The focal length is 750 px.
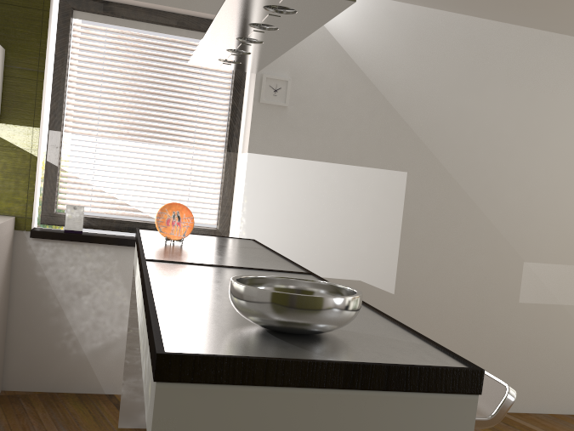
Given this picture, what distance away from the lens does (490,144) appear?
205 inches

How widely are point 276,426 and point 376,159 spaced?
375 centimetres

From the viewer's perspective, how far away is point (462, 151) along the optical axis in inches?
204

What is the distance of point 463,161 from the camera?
5181 mm

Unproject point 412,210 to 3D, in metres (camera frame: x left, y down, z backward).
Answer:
(-0.86, -0.04, -5.13)

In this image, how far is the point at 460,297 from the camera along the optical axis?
5241mm

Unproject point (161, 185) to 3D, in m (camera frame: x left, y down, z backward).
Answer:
(0.82, -0.19, -5.08)

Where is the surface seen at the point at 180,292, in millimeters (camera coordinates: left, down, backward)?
(300, 218, -2156)

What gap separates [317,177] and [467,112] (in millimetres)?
1152

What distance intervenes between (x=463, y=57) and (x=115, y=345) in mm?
3006

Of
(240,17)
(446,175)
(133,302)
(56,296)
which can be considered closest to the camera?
(240,17)

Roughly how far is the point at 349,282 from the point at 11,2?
269 cm

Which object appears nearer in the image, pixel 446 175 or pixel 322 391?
pixel 322 391

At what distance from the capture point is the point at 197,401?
140cm

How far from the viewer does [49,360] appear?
482cm

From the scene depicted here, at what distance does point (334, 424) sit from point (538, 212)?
167 inches

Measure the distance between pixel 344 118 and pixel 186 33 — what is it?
3.82 ft

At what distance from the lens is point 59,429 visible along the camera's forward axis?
4164mm

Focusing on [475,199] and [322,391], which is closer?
[322,391]

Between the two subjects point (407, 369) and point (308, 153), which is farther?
point (308, 153)

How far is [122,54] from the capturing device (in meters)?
4.99

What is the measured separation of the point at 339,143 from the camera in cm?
499

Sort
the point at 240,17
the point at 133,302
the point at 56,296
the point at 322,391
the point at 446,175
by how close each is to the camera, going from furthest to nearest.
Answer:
the point at 446,175, the point at 56,296, the point at 133,302, the point at 240,17, the point at 322,391
